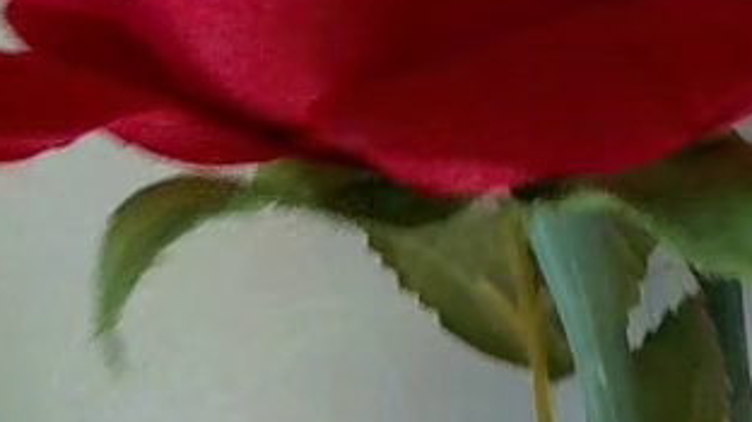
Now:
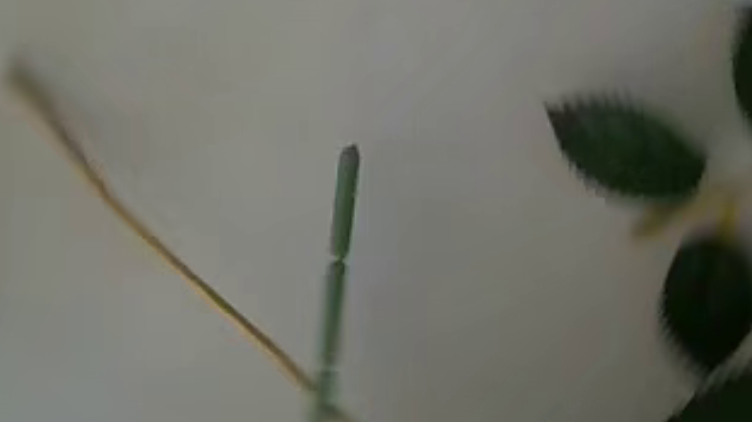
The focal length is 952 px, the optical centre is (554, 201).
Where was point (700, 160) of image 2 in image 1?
out of view
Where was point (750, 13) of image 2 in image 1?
out of view
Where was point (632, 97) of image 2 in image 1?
out of view
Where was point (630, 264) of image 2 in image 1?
out of view
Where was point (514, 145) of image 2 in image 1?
out of view
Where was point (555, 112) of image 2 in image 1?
out of view
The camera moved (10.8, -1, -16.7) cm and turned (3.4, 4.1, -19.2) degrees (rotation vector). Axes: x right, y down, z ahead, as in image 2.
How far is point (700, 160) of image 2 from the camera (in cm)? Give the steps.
In image 1: out of view, so can't triangulate
Estimated depth ~ 25.9 cm
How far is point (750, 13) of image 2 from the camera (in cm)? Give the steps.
In image 1: out of view, so can't triangulate
Estimated depth ~ 24.7 cm
